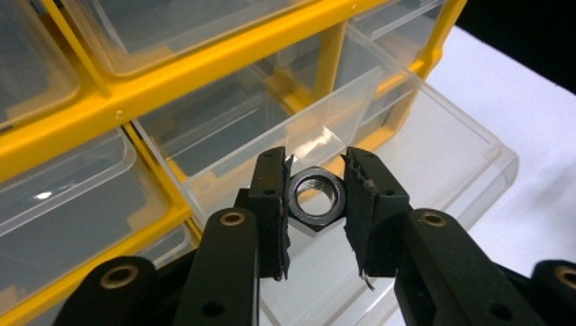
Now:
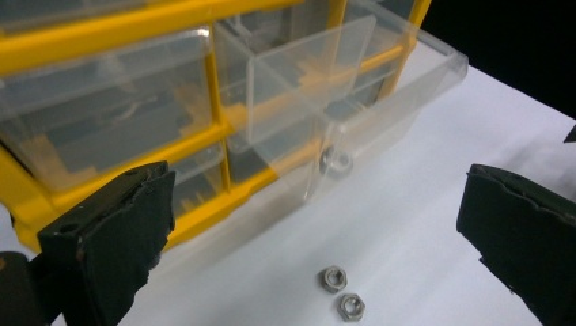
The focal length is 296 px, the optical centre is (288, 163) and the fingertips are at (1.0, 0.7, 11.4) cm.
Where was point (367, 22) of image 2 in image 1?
[371, 77]
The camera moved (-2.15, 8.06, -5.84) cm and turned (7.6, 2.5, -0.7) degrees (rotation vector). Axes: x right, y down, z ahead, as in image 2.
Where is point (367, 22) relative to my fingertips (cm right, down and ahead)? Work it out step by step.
Same point in image 1: (371, 77)
Lens distortion: small
With the camera's turn undone = (371, 77) rotated by (-7.6, -2.5, 0.7) degrees = (356, 120)
Shift in y = 120 - 22 = 98 px
Pixels from centre = 120 - 163 = -43 px
Depth = (focal length · move down - pixels from centre · move ahead) / shift = (296 · 8.06 - (-43) · (-5.84)) / 98 = (2385.76 - 251.12) / 98 = 2134.64 / 98 = 21.8 cm
Right of the camera = (x - centre x) · depth / focal length = (367 - 288) · 21.8 / 296 = 5.8 cm
Down from the camera = (y - centre y) · depth / focal length = (22 - 163) · 21.8 / 296 = -10.4 cm
From the fingertips = (right, down, depth) - fingertips = (5.8, -10.4, 21.8) - (1.0, 0.7, 11.4) = (4.8, -11.1, 10.4) cm
Between the fingers? no
